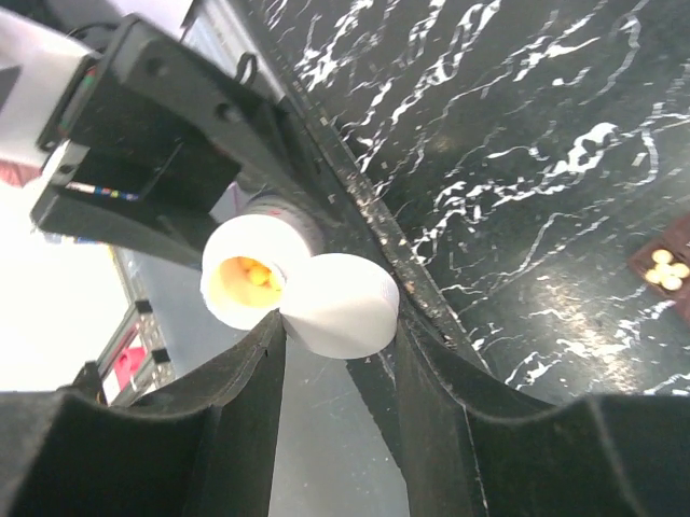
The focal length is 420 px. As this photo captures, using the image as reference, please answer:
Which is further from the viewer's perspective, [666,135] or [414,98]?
[414,98]

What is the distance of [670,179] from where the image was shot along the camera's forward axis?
30.3 cm

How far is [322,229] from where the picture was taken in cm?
21.6

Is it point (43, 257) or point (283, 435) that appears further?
point (43, 257)

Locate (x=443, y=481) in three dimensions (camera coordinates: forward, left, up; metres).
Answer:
(0.071, -0.017, -0.037)

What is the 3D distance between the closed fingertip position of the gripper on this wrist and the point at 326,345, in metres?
0.011

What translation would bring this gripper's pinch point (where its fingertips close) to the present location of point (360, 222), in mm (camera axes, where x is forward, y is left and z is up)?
(344, -19, 67)

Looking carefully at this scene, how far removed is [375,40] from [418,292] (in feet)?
0.925

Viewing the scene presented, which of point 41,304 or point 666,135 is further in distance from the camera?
point 41,304

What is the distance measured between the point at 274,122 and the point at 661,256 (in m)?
0.285

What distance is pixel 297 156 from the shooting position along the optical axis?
0.227 m

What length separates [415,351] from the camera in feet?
0.335

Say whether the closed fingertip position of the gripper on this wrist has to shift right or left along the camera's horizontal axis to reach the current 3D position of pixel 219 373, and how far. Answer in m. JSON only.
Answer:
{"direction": "left", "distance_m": 0.025}

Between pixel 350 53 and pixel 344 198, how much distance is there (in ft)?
0.551

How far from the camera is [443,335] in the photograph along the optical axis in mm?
428

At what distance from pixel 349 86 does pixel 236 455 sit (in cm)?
48.2

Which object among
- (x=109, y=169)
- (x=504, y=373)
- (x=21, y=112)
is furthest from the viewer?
(x=504, y=373)

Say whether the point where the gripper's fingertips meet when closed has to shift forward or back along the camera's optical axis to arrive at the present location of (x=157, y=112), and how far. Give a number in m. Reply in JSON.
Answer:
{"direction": "forward", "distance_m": 0.045}

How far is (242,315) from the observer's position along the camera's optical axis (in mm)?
173

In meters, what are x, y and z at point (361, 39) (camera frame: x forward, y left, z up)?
(0.477, -0.018, 0.254)

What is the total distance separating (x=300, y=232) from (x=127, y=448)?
14.9 centimetres

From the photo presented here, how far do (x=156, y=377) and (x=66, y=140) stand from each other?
2.310 ft

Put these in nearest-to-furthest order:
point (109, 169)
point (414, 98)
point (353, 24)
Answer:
point (109, 169), point (414, 98), point (353, 24)

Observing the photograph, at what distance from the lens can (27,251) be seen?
7.464 ft

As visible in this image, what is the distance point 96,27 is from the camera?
22.0cm

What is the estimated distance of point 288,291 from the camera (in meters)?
0.134

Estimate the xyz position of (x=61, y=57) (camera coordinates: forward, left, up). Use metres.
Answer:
(0.168, 0.114, 0.082)
